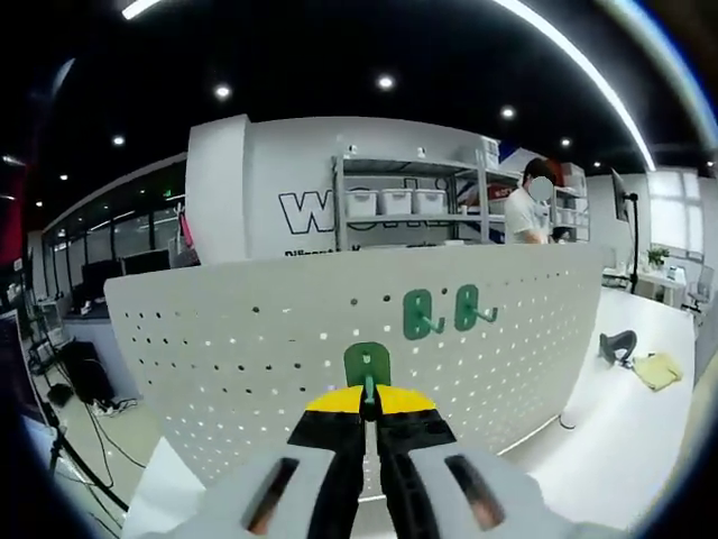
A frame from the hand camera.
Where in the image do you see the person, and how far from the camera (in m)?
column 525, row 209, 1.19 m

Give the pixel coordinates of the white perforated mounting plate.
column 247, row 359

Need to know the nearer one: pixel column 321, row 118 or the green hook assembly at column 367, row 366.
Of pixel column 321, row 118 and the green hook assembly at column 367, row 366, the camera is closer to the green hook assembly at column 367, row 366.

